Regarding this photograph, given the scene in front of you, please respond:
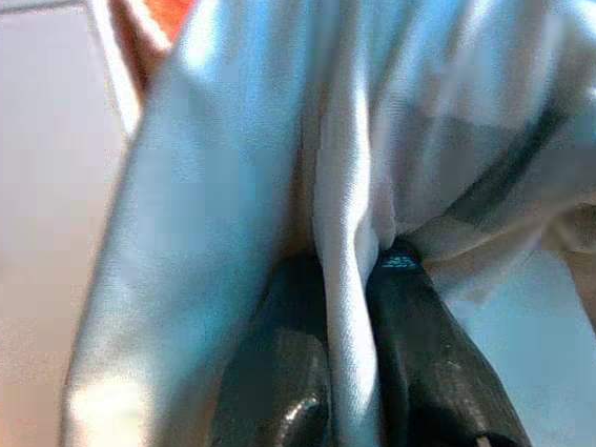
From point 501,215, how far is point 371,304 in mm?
32

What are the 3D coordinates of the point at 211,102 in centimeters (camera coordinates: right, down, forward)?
(-1.4, -2.0, 7.2)

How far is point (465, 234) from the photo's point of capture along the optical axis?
0.08 meters

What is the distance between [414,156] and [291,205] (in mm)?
25

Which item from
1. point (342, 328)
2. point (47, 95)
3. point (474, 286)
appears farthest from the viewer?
point (47, 95)

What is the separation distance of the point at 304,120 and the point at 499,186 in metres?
0.04

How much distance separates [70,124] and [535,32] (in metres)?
0.25

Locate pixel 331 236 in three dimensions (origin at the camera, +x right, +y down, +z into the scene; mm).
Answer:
(5, 2, 66)

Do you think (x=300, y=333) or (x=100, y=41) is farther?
(x=100, y=41)

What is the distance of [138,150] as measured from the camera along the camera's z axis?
2.79 inches

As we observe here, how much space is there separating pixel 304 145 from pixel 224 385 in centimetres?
4.3

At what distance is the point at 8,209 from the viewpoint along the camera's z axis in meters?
0.25

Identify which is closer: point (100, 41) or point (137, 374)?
point (137, 374)

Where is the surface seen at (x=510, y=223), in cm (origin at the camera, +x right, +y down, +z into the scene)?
(4.1, 0.0, 8.1)

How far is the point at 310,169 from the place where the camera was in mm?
79

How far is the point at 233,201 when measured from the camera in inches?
3.07

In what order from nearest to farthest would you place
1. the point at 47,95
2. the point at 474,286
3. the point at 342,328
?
the point at 342,328 → the point at 474,286 → the point at 47,95

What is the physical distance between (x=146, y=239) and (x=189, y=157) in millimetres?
15

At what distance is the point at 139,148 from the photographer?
0.07 meters

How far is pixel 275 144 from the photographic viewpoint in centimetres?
7.7

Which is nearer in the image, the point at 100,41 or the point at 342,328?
the point at 342,328

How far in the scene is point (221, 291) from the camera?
0.263 feet

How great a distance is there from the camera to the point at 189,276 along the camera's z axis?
76 millimetres
